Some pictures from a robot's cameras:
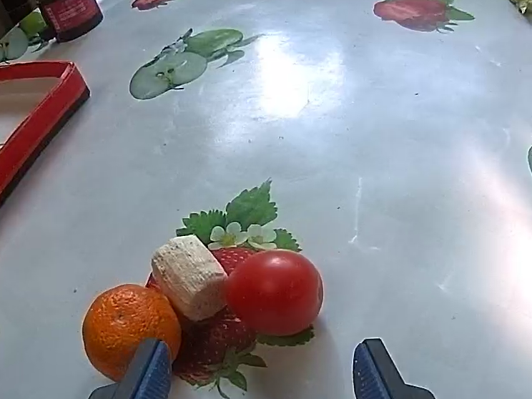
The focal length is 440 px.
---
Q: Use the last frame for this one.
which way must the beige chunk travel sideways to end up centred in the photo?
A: right
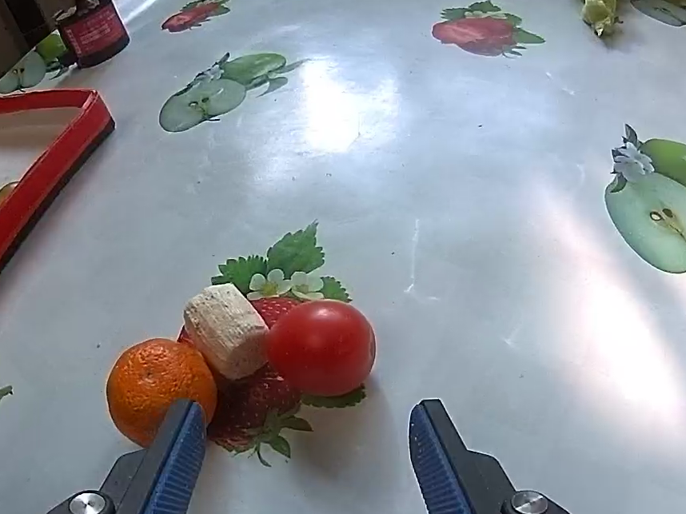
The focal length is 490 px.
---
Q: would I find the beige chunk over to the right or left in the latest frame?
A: left
